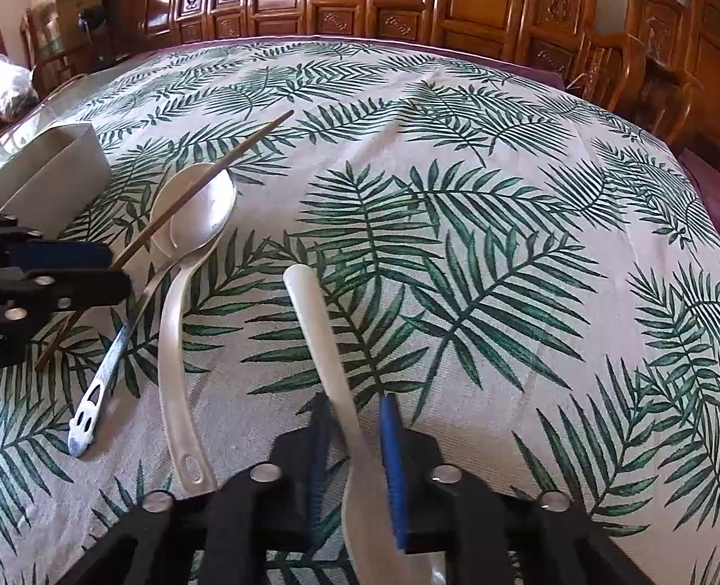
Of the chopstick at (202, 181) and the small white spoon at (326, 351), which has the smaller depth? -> small white spoon
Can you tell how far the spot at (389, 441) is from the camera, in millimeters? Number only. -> 94
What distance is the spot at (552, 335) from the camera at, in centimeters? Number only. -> 14.8
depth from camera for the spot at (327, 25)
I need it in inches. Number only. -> 38.1
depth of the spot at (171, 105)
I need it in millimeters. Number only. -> 319
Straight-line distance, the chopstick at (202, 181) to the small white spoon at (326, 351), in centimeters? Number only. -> 11.3
